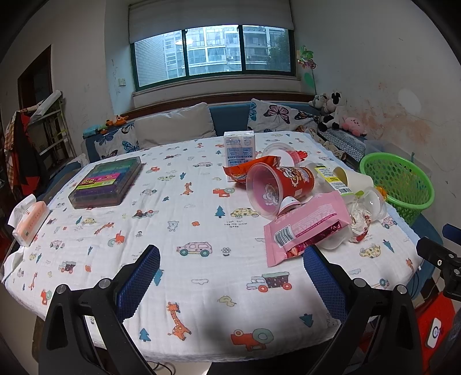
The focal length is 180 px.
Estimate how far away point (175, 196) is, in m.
0.373
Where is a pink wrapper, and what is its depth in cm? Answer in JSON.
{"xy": [298, 229], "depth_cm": 20.6}
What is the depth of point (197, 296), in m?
0.193
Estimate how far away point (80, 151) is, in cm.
128.5
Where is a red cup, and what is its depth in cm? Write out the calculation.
Pixel: (268, 184)
Edges: (246, 189), (305, 195)
Size in pixels = sqrt((305 - 246)^2 + (195 - 189)^2) = 59 px
True size: about 11.0 cm
Depth = focal length * true size / size in pixels = 180 * 11.0 / 59 = 33.6 cm
